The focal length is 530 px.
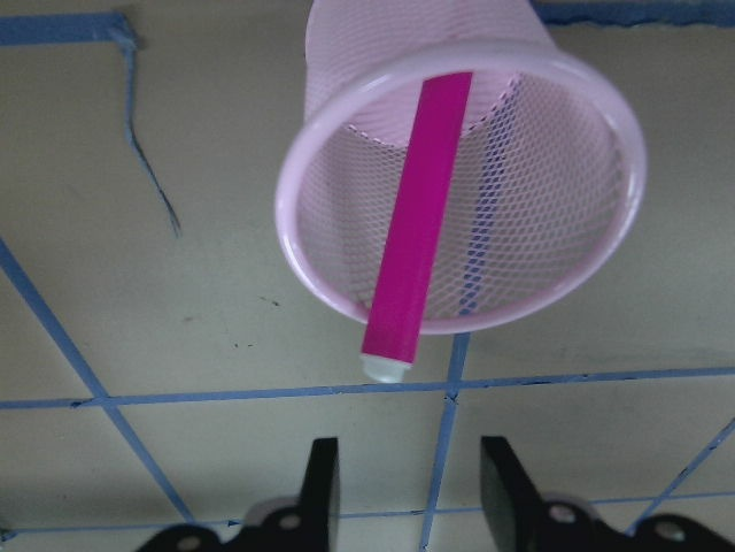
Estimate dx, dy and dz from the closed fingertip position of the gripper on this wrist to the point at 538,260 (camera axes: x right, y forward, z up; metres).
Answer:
(0.040, 0.003, 0.062)

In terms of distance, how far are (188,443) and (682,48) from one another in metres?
0.403

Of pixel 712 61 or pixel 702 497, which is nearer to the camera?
pixel 712 61

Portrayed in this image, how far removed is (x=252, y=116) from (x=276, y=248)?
0.074m

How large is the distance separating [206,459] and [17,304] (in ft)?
0.683

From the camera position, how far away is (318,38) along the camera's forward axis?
16.8 centimetres

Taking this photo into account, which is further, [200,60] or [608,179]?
[200,60]

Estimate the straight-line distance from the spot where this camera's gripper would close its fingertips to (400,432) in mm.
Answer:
270

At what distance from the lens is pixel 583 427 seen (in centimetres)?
42.8

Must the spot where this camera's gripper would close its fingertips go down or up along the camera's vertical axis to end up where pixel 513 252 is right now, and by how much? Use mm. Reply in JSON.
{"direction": "up", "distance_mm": 65}

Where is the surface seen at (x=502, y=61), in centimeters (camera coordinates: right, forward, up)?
(2.6, 10.5, 4.2)

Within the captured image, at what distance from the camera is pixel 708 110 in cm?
22.4

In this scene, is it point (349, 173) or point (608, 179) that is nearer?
point (608, 179)

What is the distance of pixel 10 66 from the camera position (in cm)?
19.8

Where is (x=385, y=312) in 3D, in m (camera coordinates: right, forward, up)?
(0.004, 0.146, -0.010)

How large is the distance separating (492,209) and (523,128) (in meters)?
0.030

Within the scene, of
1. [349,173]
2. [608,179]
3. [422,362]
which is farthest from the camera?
[422,362]

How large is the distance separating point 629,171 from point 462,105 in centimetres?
4.6

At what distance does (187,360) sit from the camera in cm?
33.8

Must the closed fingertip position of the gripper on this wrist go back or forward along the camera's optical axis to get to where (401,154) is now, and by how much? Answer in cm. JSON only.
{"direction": "forward", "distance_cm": 6.4}

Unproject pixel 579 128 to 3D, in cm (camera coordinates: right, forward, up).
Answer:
(5.7, 14.5, 4.0)

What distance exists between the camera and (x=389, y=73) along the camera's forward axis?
0.106 metres

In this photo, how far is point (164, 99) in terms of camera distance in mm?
210

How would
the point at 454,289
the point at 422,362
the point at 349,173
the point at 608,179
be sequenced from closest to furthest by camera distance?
the point at 608,179 < the point at 454,289 < the point at 349,173 < the point at 422,362

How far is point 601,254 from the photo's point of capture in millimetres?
144

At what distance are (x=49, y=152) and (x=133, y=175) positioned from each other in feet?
0.111

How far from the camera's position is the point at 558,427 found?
1.396 feet
